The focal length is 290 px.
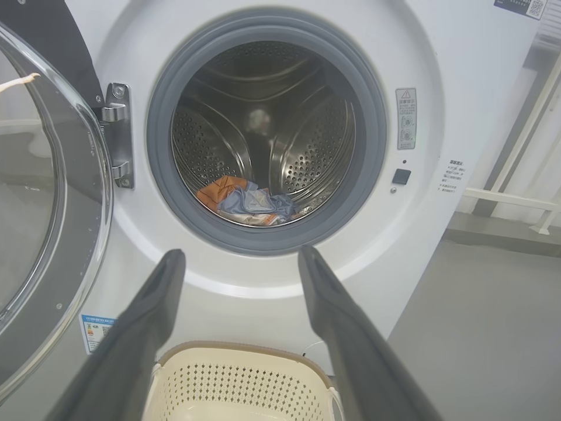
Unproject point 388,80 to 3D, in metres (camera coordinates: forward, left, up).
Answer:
(0.357, -0.132, 0.159)

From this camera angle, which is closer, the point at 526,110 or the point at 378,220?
the point at 378,220

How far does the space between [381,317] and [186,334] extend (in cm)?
34.9

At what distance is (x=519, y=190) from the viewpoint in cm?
140.0

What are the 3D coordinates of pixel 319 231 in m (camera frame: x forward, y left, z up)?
(0.450, -0.059, -0.033)

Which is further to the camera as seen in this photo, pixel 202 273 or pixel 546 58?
pixel 546 58

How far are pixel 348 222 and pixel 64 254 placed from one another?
371 millimetres

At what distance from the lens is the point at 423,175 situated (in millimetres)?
416

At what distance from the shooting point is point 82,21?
0.27m

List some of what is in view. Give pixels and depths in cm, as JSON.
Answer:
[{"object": "clothes", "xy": [250, 202], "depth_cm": 53.1}]

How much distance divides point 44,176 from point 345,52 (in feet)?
1.12

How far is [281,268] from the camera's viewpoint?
47.7cm

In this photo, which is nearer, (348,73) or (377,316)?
(348,73)

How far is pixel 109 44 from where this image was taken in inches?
11.40

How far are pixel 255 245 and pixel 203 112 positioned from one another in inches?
14.03

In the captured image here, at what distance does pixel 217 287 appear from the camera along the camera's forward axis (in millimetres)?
466

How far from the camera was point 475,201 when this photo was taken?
1.44 metres

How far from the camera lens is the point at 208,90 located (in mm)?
605
